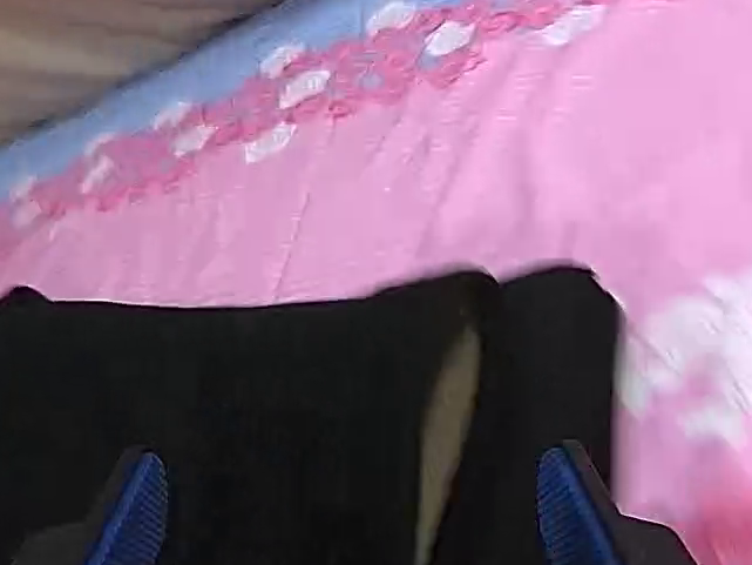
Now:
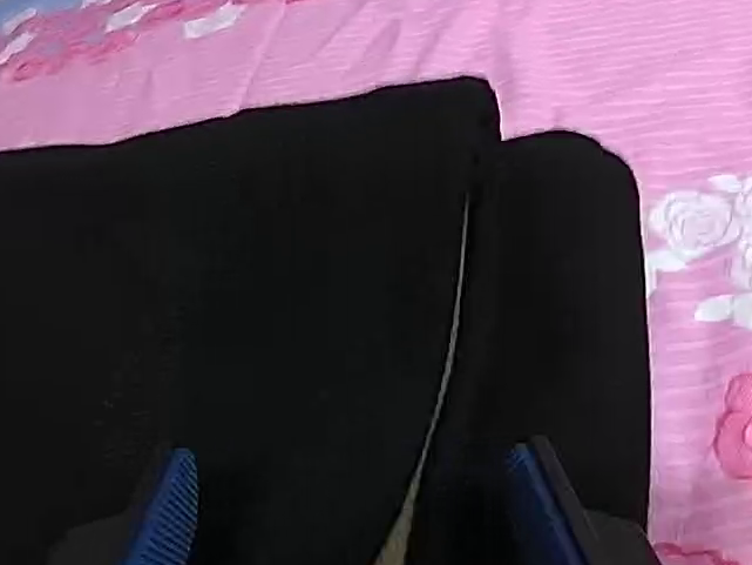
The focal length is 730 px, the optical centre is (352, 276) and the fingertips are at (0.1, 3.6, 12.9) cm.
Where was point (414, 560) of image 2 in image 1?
out of view
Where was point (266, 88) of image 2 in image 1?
[316, 218]
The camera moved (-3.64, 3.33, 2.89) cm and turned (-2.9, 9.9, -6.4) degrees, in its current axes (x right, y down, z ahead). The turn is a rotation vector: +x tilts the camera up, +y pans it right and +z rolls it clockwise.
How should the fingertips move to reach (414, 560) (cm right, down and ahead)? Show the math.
Match in image 1: out of view, so can't triangulate
Estimated depth: about 12.5 cm
Right of the camera: about 1.1 cm
Down from the camera: about 5.2 cm
Offset = (right, down, depth) - fingertips = (1.1, 5.2, 12.5) - (0.1, 3.6, 12.9) = (1.0, 1.6, -0.4) cm
Between the fingers? maybe
